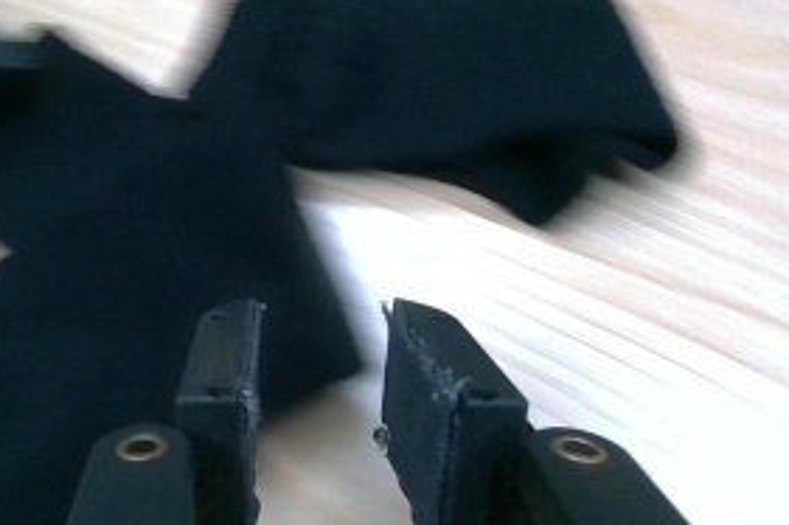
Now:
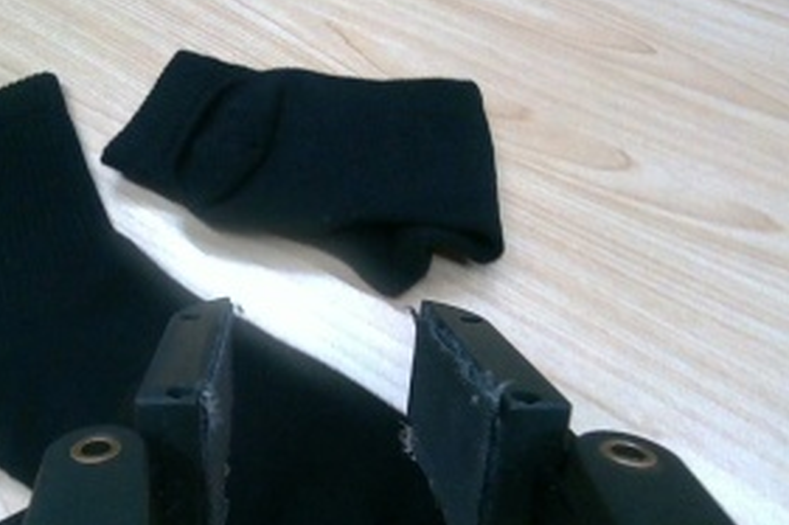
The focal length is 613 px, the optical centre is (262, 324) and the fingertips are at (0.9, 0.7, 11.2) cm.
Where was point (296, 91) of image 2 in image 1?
[395, 5]
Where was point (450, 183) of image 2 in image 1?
[601, 86]
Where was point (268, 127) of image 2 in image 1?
[371, 46]
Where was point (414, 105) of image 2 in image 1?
[535, 8]
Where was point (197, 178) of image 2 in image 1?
[297, 110]
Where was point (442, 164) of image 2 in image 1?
[588, 69]
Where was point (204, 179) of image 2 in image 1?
[304, 110]
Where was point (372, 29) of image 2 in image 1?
out of view
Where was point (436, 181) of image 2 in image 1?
[586, 88]
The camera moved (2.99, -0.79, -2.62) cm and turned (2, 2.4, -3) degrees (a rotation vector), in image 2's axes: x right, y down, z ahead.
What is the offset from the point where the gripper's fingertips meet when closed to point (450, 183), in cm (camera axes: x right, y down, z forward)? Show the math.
Match in image 1: (601, 86)
Lens distortion: small
Without the rotation = (601, 86) rotated by (-2, -2.4, 3) degrees = (575, 132)
Parallax in x = 575 - 450 = 125 px
Pixels from centre = 575 - 262 = 313 px
Depth = (focal length * move right - pixels from centre * move ahead) / parallax = (613 * 2.99 - 313 * (-2.62)) / 125 = (1832.87 - (-820.06)) / 125 = 2652.93 / 125 = 21.2 cm
Right of the camera = (x - centre x) * depth / focal length = (450 - 262) * 21.2 / 613 = 6.5 cm
Down from the camera = (y - centre y) * depth / focal length = (183 - 324) * 21.2 / 613 = -4.9 cm
Offset = (right, down, depth) - fingertips = (6.5, -4.9, 21.2) - (0.9, 0.7, 11.2) = (5.6, -5.6, 10.0) cm
Would the fingertips close on that exact spot? no
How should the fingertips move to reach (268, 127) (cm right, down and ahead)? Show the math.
Match in image 1: (371, 46)
Lens distortion: small
Without the rotation = (371, 46) rotated by (-2, -2.4, 3) degrees = (357, 78)
Parallax in x = 357 - 268 = 89 px
Pixels from centre = 357 - 262 = 95 px
Depth = (focal length * move right - pixels from centre * move ahead) / parallax = (613 * 2.99 - 95 * (-2.62)) / 89 = (1832.87 - (-248.9)) / 89 = 2081.77 / 89 = 23.4 cm
Right of the camera = (x - centre x) * depth / focal length = (268 - 262) * 23.4 / 613 = 0.2 cm
Down from the camera = (y - centre y) * depth / focal length = (127 - 324) * 23.4 / 613 = -7.5 cm
Offset = (right, down, depth) - fingertips = (0.2, -7.5, 23.4) - (0.9, 0.7, 11.2) = (-0.7, -8.2, 12.2) cm
Would the fingertips close on that exact spot? no
